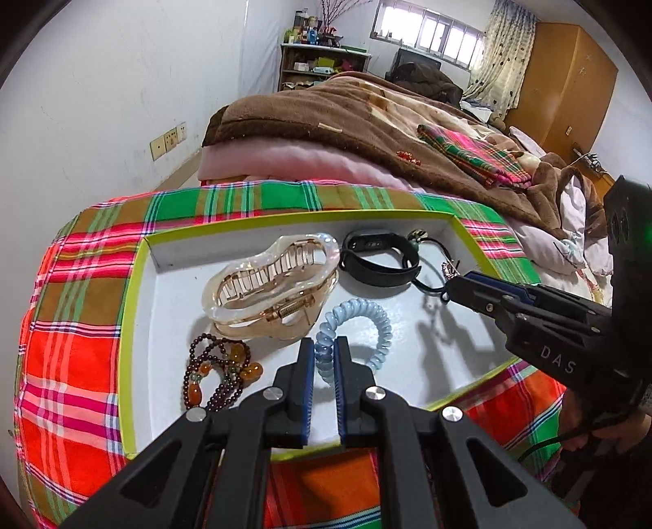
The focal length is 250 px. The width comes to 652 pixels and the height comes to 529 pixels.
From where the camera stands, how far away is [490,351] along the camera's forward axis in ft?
0.554

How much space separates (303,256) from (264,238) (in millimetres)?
48

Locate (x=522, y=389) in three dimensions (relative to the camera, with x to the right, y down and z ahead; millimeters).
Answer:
(172, 95, 148)

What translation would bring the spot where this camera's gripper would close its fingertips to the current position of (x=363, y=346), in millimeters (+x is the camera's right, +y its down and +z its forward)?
(28, 9, 29)

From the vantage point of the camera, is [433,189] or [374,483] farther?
[433,189]

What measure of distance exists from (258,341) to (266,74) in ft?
6.791

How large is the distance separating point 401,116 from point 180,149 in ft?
3.211

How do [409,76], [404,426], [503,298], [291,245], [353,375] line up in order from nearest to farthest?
[404,426], [353,375], [503,298], [291,245], [409,76]

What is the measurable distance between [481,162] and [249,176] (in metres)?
0.529

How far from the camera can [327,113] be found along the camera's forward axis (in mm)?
394

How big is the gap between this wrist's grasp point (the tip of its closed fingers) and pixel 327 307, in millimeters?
46

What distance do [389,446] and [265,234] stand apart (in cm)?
16.4

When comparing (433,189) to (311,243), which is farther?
(433,189)

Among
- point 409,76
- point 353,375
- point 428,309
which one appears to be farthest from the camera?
point 409,76

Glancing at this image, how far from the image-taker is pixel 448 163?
1.577ft

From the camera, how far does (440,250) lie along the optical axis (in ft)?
0.756

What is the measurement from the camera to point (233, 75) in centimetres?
105.4

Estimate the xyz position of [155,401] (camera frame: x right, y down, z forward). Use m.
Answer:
(-0.102, 0.075, 0.115)

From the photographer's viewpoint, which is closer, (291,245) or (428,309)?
(291,245)

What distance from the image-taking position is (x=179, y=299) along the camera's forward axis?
160 millimetres

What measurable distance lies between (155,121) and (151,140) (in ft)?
0.276

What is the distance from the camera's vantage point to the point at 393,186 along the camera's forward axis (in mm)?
378

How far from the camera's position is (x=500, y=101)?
4.854 ft

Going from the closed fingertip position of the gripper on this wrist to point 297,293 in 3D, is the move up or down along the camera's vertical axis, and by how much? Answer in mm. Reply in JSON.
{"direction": "up", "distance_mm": 27}

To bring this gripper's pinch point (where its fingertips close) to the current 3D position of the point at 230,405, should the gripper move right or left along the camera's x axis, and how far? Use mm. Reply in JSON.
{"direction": "left", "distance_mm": 52}

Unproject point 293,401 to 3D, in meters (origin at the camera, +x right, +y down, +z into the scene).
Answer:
(-0.010, 0.041, 0.077)

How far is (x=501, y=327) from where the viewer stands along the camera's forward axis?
0.112 m
